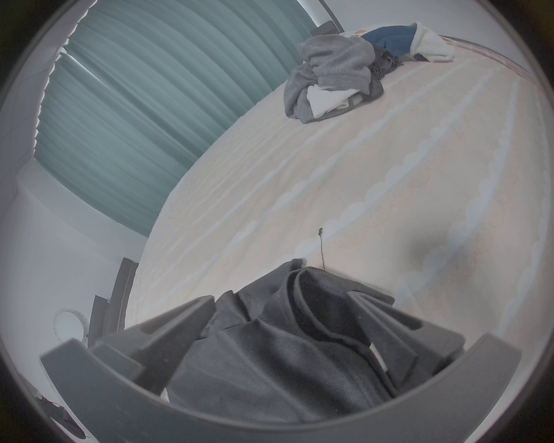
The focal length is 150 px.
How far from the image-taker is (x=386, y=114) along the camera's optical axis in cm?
15.4

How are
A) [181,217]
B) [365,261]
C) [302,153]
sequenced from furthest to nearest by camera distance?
[181,217]
[302,153]
[365,261]

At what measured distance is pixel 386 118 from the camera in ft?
0.498

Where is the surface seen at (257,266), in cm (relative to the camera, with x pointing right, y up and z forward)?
(-2.2, -5.0, 16.7)

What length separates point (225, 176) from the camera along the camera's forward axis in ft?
1.289

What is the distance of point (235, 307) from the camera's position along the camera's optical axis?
0.128m

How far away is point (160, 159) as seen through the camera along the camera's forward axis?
1257mm

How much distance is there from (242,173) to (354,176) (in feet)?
0.816

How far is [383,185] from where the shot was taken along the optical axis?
0.396ft

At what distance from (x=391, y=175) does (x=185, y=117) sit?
1613mm

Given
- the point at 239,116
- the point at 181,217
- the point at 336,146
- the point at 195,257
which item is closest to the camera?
the point at 336,146

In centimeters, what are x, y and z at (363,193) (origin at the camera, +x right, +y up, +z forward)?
(8.4, 2.8, 13.1)

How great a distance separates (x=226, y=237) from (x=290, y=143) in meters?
0.205

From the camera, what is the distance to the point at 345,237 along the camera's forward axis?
0.406 ft

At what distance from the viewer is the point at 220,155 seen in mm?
590

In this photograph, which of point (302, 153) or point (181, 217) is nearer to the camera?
point (302, 153)

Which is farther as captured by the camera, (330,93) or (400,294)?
(330,93)

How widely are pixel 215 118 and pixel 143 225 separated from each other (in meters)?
1.837

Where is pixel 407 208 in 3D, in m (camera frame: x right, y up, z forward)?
(0.108, 0.012, 0.100)

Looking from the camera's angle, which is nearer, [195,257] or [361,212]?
[361,212]

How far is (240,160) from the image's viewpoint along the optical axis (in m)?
0.379

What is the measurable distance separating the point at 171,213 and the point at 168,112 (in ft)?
3.572

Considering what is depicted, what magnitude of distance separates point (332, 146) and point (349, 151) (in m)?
0.031
